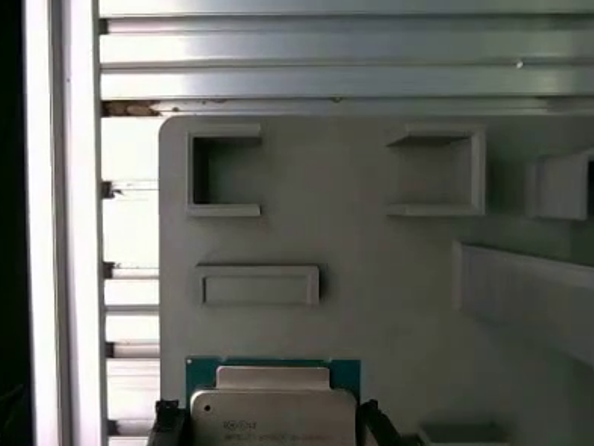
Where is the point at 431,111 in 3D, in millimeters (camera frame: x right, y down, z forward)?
(65, -55, 301)

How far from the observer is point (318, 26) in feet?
0.964

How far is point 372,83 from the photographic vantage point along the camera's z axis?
0.297 m

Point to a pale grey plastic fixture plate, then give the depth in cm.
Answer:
(384,322), 29.4 cm

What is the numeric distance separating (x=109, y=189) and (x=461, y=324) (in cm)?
18.4

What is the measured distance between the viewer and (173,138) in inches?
11.14

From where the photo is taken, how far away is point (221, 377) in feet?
0.510

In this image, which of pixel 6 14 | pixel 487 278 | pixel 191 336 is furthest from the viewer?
pixel 6 14

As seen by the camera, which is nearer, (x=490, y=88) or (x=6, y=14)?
(x=490, y=88)

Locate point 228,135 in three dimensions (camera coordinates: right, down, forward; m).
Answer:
(-0.029, -0.036, 0.248)

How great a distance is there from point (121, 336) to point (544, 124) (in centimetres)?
22.9

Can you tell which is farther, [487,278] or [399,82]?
[399,82]

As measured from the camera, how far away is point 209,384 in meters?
0.155

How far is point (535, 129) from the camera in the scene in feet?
0.980

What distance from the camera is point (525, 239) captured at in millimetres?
300

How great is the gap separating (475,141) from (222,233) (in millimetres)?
119

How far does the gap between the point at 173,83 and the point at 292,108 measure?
0.060 metres

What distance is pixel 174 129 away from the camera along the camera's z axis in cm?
28.3
